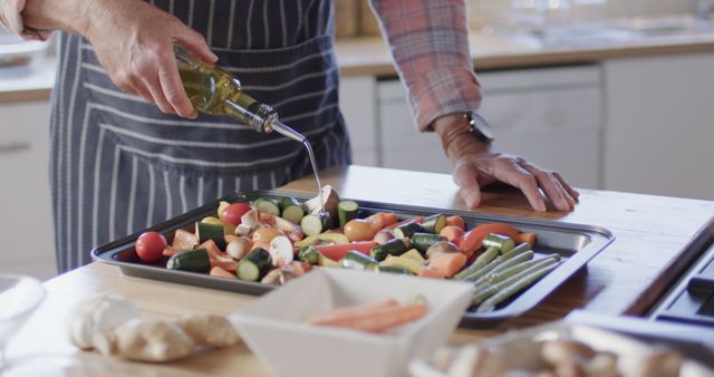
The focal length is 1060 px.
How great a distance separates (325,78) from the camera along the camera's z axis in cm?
195

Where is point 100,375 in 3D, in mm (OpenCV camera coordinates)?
(-239, 175, 991)

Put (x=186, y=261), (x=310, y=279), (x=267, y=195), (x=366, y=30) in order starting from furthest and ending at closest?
1. (x=366, y=30)
2. (x=267, y=195)
3. (x=186, y=261)
4. (x=310, y=279)

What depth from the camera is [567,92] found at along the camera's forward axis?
10.3 feet

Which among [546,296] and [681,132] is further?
[681,132]

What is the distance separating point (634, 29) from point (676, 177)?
1.98 feet

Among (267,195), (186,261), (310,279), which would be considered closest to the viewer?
(310,279)

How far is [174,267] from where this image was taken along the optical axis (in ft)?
4.04

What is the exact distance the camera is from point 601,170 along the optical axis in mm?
3248

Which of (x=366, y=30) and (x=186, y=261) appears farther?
(x=366, y=30)

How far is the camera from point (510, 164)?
163 centimetres

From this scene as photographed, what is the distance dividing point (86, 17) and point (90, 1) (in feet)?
0.07

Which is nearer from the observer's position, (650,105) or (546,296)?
(546,296)

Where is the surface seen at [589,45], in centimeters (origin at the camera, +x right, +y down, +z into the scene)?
(69, -43, 316)

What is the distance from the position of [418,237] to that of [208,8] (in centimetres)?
67

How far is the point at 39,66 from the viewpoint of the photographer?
301 cm

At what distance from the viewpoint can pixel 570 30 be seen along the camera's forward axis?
11.7 feet

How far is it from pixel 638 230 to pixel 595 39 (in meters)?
2.03

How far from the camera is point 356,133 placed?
3.04 metres

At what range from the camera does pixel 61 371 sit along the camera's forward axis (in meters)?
1.00

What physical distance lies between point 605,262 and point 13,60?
6.82ft

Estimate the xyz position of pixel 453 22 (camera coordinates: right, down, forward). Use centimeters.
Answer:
(17, -30, 192)

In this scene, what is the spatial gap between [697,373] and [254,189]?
1156 millimetres
